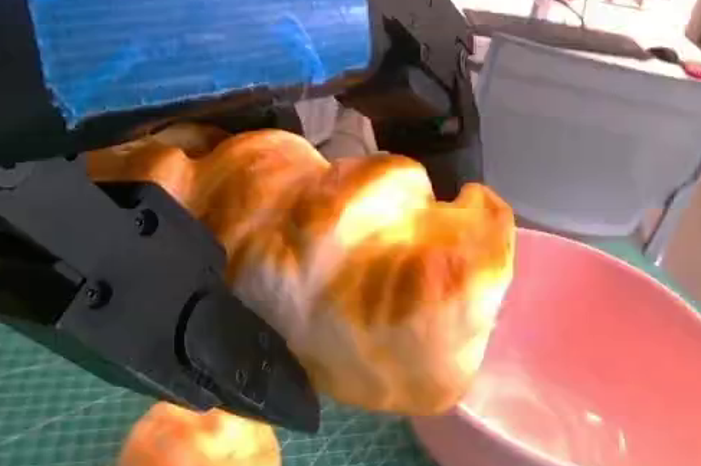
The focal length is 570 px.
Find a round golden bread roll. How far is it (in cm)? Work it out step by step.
Pixel: (216, 458)
Edges: (120, 455), (279, 455)
Size in the image = 279 − 120 = 159 px
Real size ≈ 7.3 cm
Depth = focal length × real size ÷ size in the image = 570 × 7.3 ÷ 159 = 26.2 cm
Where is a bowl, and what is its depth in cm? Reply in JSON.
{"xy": [609, 399], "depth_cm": 35.7}
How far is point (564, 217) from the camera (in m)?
1.187
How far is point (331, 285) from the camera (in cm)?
10.7
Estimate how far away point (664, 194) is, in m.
1.118
